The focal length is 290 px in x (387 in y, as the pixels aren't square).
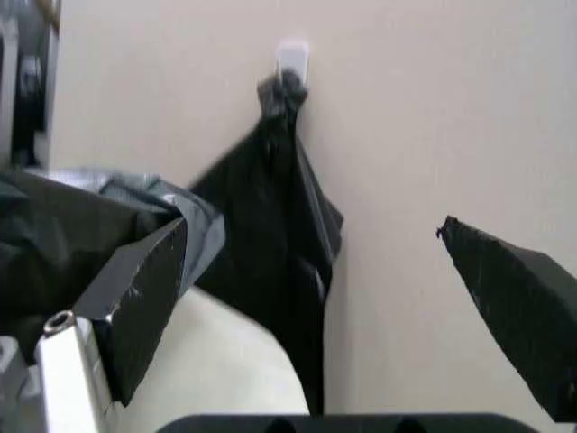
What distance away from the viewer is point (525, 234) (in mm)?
297

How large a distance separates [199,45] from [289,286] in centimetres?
34.8

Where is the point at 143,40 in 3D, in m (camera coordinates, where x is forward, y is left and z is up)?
(0.567, 0.274, 0.262)

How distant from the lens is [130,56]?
1.914 feet

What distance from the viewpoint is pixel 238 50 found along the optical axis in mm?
466

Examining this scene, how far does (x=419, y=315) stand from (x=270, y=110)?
0.269 meters

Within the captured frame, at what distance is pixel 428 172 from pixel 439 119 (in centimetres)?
4.7

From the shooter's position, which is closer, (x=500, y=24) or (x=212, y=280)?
(x=500, y=24)

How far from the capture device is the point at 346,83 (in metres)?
0.387

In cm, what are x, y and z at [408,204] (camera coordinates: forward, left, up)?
(34.8, -14.9, 1.3)

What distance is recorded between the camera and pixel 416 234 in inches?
13.50

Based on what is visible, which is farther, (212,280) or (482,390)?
(212,280)

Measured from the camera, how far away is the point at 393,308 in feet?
1.157

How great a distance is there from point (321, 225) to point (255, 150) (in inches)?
5.66

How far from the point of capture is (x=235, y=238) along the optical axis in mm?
429

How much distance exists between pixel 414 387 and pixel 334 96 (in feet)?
0.946

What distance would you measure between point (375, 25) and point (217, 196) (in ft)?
0.893

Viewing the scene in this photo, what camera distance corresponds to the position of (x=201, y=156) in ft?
1.618

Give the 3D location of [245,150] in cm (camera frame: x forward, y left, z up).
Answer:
(41.9, 5.5, 7.4)

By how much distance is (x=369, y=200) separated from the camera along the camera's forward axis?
36.9cm
